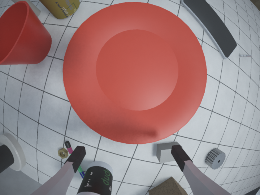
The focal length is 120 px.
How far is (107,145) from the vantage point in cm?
17.5

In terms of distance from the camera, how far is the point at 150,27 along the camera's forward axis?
0.529ft

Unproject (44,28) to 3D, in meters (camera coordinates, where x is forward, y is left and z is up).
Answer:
(0.127, 0.128, 0.103)

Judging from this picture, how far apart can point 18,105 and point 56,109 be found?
0.096 m

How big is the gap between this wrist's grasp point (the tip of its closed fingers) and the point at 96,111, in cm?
7.1

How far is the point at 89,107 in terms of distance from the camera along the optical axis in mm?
157

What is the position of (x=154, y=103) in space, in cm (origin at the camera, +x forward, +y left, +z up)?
(17.1, -3.6, -0.9)

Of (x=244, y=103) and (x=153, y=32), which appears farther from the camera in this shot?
(x=244, y=103)

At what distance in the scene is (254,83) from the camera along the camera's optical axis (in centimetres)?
18.9

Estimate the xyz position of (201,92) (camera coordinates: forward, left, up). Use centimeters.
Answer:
(16.1, -10.9, 0.8)

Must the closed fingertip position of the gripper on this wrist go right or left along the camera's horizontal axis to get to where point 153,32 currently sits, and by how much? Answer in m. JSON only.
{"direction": "right", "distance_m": 0.037}

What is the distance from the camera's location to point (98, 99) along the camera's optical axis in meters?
0.162

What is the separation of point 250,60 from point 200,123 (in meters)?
0.230

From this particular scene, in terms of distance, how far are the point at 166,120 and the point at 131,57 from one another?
103 mm

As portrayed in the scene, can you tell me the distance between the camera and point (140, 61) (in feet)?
0.545

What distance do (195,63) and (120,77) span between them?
0.384 ft

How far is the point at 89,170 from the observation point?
0.150 metres

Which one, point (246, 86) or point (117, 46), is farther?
point (246, 86)

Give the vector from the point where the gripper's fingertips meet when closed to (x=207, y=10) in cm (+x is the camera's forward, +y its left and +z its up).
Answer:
(4.2, -15.8, 23.3)

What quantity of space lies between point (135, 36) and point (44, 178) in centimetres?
32.7

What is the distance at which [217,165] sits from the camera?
0.167m

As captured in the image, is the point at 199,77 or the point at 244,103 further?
the point at 244,103

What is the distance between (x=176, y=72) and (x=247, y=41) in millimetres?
259

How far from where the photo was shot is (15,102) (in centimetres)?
16.0
